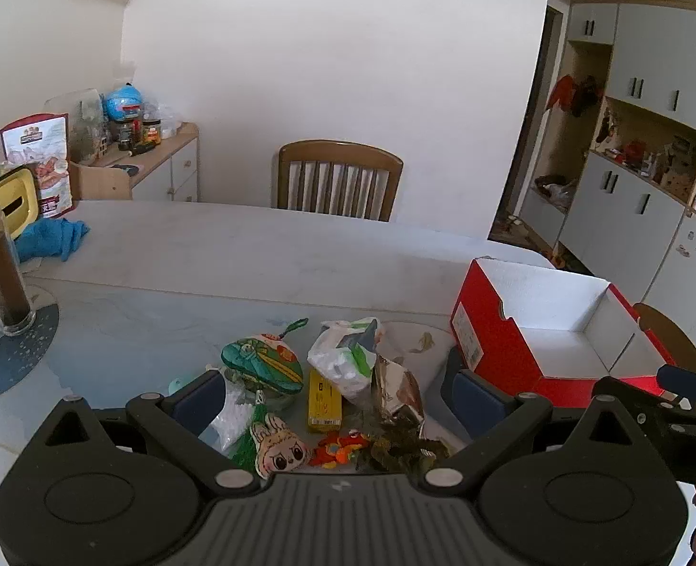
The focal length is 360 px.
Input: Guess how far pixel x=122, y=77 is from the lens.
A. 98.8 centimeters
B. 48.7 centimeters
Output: A. 98.8 centimeters
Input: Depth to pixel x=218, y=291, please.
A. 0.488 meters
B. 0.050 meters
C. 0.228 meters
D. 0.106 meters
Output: A. 0.488 meters
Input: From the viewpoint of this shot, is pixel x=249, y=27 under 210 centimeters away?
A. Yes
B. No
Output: A. Yes
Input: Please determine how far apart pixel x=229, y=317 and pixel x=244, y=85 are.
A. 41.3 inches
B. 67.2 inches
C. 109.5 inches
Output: A. 41.3 inches
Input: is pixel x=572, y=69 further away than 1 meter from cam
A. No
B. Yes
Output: B. Yes
